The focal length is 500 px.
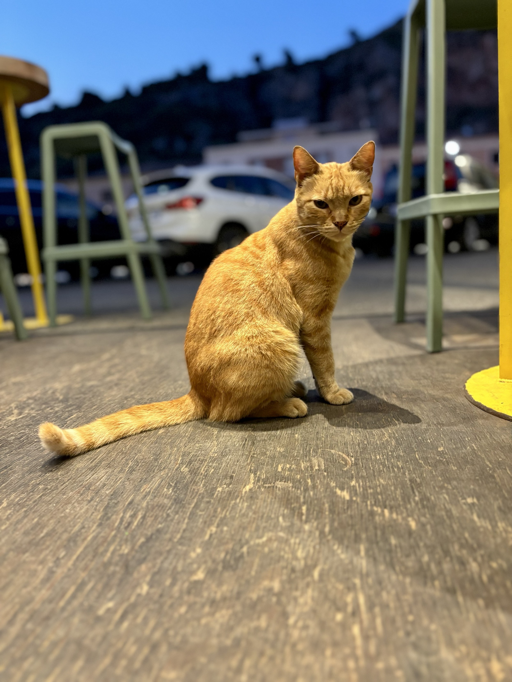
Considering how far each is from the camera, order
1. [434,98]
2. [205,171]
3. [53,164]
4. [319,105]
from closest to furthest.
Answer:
[434,98] → [53,164] → [205,171] → [319,105]

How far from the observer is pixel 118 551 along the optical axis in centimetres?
84

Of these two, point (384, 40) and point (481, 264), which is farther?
point (384, 40)

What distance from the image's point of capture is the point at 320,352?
1459 millimetres

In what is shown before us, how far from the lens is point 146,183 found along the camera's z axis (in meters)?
6.14

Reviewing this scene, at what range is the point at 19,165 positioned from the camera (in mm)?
3254

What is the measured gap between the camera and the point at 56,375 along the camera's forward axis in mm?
2080

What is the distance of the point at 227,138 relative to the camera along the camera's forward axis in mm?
21734

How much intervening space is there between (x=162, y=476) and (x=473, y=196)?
59.8 inches

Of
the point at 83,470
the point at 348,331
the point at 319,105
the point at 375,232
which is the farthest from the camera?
the point at 319,105

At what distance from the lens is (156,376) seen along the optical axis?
76.9 inches

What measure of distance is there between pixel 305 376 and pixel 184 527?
1.00 m

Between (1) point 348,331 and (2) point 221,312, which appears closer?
(2) point 221,312

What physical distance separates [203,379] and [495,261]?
5365mm

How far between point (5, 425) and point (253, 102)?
2450 cm

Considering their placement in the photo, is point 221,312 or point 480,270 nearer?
point 221,312

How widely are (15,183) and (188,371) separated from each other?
2671mm

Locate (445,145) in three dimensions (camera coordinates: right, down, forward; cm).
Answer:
(85, -88, 227)

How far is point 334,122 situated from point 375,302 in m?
20.9

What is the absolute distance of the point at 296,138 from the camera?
1514cm

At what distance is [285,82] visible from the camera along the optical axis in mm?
23156

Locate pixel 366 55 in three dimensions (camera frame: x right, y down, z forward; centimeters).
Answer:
(502, -1302, 2297)

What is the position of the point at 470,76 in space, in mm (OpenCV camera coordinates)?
(9165, -11280, 21484)
